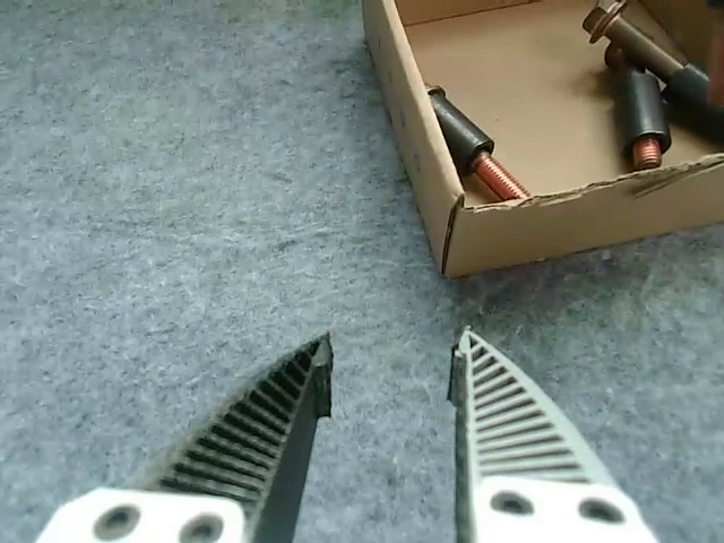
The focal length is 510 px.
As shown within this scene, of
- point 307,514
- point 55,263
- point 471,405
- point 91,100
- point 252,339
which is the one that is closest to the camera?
point 471,405

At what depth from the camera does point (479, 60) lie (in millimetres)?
252

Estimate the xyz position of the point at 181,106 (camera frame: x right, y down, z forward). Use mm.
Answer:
(-90, -82, 254)

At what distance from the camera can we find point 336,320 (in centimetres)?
19.2

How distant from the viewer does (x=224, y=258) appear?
8.22 inches

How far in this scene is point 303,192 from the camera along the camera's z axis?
0.730 feet

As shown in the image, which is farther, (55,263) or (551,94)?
(551,94)

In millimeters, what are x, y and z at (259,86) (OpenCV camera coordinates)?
(-52, -93, 257)

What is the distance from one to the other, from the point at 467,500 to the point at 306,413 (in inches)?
1.61

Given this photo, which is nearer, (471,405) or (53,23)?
(471,405)

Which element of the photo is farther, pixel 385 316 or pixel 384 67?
pixel 384 67

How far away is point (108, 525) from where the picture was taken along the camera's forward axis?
7.2 cm

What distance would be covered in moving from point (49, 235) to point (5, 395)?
70 mm

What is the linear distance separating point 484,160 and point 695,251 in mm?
87

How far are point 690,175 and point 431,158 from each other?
0.266 ft

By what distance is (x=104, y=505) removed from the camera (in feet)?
0.242

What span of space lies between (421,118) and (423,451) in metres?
0.110

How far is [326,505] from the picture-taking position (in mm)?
161

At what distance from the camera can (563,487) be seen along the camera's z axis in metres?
0.078

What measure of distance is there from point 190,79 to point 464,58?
0.457 feet

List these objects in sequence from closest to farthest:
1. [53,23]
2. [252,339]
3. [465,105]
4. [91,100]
[252,339]
[465,105]
[91,100]
[53,23]

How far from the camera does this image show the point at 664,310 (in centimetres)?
18.5

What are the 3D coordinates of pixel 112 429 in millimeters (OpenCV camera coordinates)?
(-86, 55, 177)
